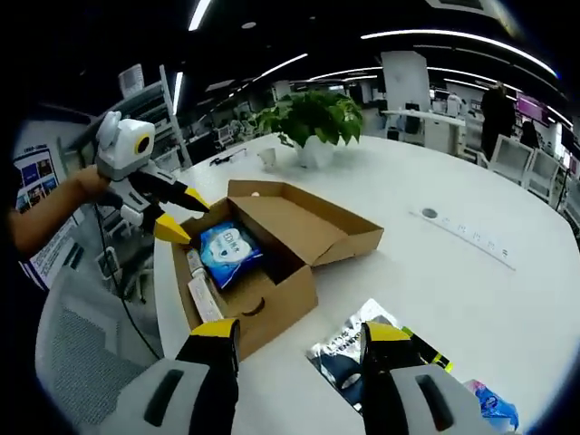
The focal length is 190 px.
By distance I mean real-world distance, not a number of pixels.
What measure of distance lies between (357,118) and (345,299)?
602mm

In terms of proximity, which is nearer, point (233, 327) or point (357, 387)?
point (233, 327)

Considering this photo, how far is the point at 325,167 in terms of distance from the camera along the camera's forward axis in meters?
0.68

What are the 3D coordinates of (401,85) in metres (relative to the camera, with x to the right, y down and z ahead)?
(2.707, -3.910, 3.421)

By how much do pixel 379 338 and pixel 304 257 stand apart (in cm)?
15.0

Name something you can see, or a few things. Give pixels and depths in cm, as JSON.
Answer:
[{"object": "socket strip", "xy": [462, 231], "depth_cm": 30.0}, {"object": "open cardboard shoe box", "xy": [272, 299], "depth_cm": 19.2}, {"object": "green-black foil pouch", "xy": [348, 348], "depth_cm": 20.1}, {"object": "blue soft pack", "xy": [227, 254], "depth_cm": 34.0}, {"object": "potted plant", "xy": [313, 122], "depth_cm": 53.6}]

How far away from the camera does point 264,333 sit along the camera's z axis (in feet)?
0.69

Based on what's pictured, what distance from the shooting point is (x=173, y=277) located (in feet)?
1.19

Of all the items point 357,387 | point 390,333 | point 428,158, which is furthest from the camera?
point 428,158

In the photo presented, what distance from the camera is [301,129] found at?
1.700ft

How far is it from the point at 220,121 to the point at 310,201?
247.50 inches

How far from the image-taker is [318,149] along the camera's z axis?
628mm

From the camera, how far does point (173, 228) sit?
0.18 m

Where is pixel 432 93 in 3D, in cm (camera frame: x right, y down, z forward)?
(351.8, -366.0, 309.2)

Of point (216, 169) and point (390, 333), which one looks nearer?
point (390, 333)

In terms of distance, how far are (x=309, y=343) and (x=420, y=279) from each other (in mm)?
193

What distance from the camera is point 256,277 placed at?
32.1cm

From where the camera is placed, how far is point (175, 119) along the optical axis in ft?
4.64
